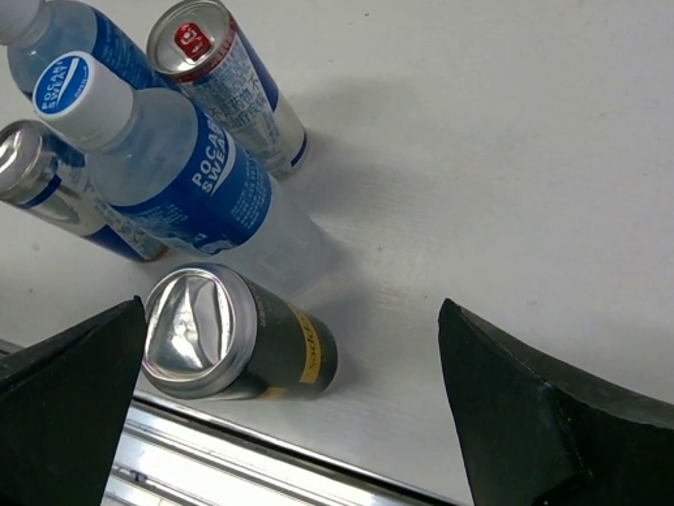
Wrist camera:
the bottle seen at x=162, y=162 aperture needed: 56 mm.
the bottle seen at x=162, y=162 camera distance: 208 mm.
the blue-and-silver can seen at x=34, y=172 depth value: 287 mm.
